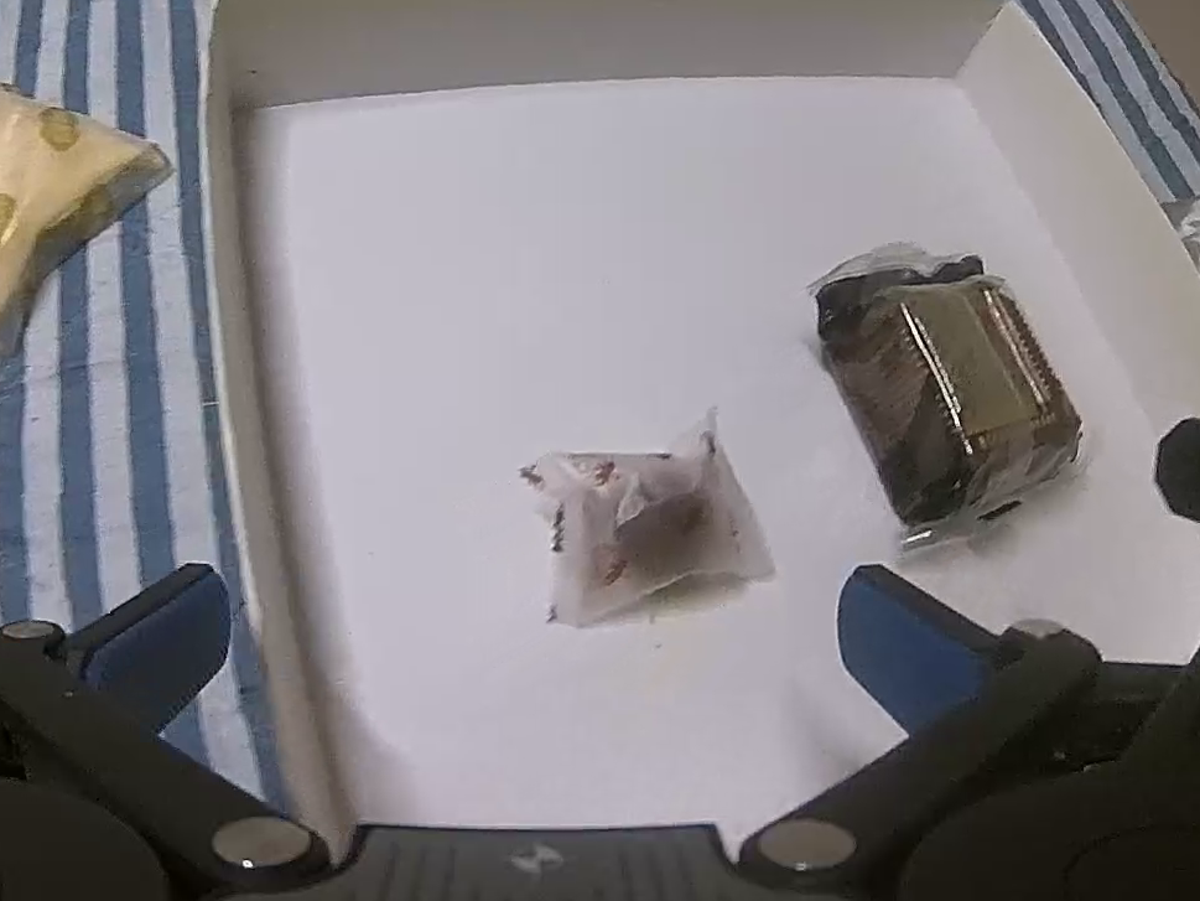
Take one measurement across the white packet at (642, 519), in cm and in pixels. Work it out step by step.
Actual size ≈ 3.6 cm
Endpoints: (625, 454), (661, 589)
Size in the image = √((661 − 625)² + (589 − 454)²) = 140 px
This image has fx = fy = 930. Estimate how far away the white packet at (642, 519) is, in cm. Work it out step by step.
Depth = focal length × actual size ÷ size in the image = 930 × 3.6 ÷ 140 = 23.9 cm
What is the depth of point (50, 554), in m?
0.219
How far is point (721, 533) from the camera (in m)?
0.232
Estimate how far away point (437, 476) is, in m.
0.247
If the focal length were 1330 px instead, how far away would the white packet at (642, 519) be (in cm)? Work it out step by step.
Depth = focal length × actual size ÷ size in the image = 1330 × 3.6 ÷ 140 = 34.2 cm
